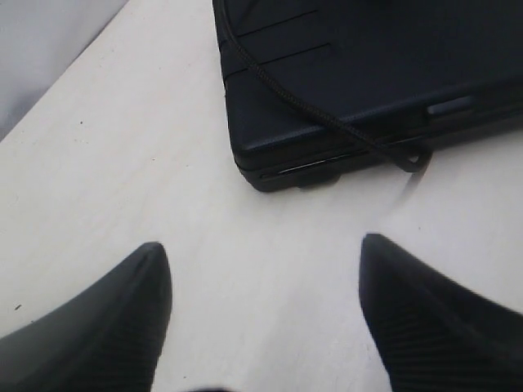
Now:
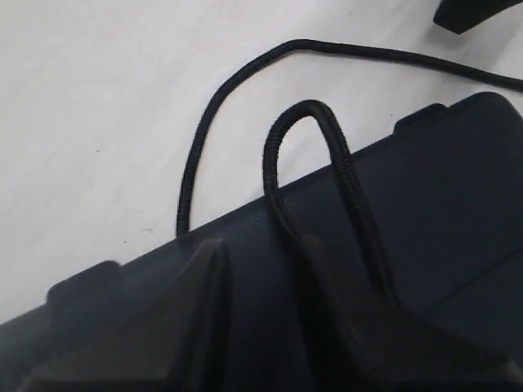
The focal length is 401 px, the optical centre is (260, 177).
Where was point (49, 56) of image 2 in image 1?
[92, 251]
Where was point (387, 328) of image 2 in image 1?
on the gripper
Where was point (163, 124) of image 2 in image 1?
[194, 293]
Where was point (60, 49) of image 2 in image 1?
[100, 242]
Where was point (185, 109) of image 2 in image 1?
[212, 273]
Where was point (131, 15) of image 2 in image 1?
[155, 193]
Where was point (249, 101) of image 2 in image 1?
[270, 249]
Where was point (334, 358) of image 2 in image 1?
on the gripper
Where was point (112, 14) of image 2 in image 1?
[139, 196]
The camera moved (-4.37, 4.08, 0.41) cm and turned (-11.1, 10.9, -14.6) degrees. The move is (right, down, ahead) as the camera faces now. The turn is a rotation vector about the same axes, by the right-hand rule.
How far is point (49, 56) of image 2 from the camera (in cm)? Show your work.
In image 1: (92, 251)
Lens distortion: small
With the camera's turn undone = (92, 251) rotated by (11.1, -10.9, 14.6) degrees = (-9, 117)
Shift in y = 117 − 56 = 61 px
Pixels from centre = 117 − 177 = -60 px
Depth = (focal length × move down − pixels from centre × move ahead) ÷ shift = (401 × 4.08 − (-60) × 0.41) ÷ 61 = (1636.08 − (-24.6)) ÷ 61 = 1660.68 ÷ 61 = 27.2 cm
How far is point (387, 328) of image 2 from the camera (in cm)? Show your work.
In image 1: it moves with the camera, so can't triangulate
Depth by eye ≈ 6.7 cm
